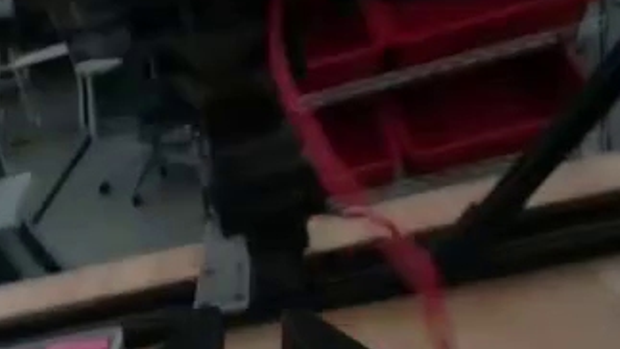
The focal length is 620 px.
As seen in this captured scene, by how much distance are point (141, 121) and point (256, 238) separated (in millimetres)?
2652

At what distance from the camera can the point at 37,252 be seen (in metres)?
1.217

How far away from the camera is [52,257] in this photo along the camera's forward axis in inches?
50.73

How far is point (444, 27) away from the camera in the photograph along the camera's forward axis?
1.796 meters

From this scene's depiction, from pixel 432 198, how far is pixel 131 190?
2708 mm

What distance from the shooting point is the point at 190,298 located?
56.4 centimetres

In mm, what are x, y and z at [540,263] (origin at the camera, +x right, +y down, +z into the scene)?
(183, 74, 535)

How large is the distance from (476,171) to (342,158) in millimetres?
386

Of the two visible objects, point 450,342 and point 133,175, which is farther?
point 133,175

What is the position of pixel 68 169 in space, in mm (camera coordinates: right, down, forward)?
(-1458, -36, 3588)

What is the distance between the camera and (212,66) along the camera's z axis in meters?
0.244

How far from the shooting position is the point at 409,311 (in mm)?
515

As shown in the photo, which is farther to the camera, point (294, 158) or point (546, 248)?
point (546, 248)

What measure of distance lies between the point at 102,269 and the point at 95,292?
0.202 ft

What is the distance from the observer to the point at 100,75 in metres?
2.909

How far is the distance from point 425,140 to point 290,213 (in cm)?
148.7

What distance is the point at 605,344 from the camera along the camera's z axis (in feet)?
1.456

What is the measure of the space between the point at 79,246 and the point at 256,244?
2357 millimetres

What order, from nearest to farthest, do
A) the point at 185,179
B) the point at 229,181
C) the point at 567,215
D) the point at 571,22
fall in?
the point at 229,181 < the point at 567,215 < the point at 571,22 < the point at 185,179

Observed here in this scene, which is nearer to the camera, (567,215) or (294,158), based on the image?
(294,158)

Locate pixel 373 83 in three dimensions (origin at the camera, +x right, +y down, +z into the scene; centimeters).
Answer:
(16.7, -25.2, 182.5)

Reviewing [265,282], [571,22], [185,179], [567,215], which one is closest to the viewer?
[265,282]

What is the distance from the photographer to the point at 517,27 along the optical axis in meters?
1.824
